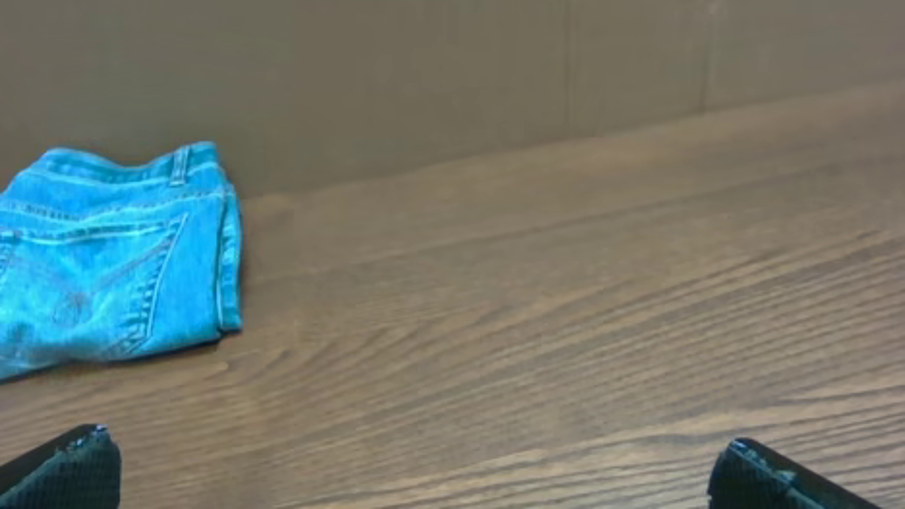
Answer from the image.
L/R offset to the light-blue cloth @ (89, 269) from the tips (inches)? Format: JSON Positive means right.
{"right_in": -9.4}
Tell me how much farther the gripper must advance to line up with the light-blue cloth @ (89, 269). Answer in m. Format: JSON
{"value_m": 0.323}
